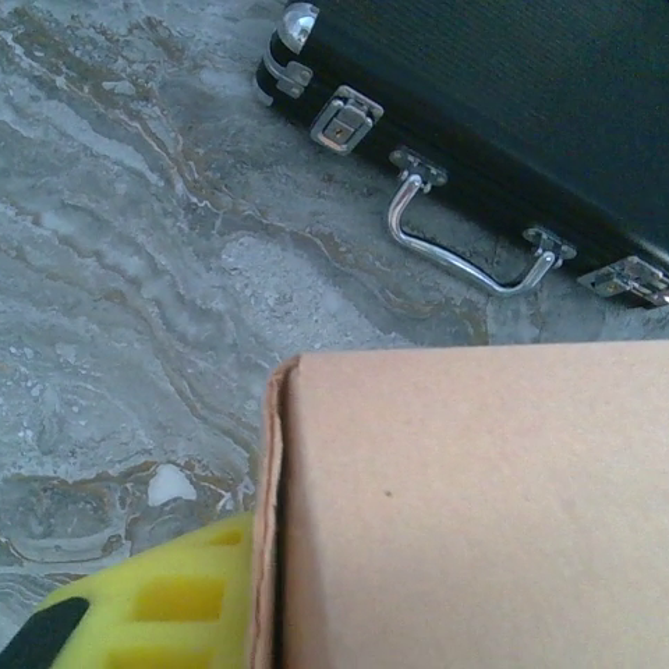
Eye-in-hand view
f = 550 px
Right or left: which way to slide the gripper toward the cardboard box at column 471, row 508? Right.
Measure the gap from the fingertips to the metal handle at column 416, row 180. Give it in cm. About 24.9 centimeters.
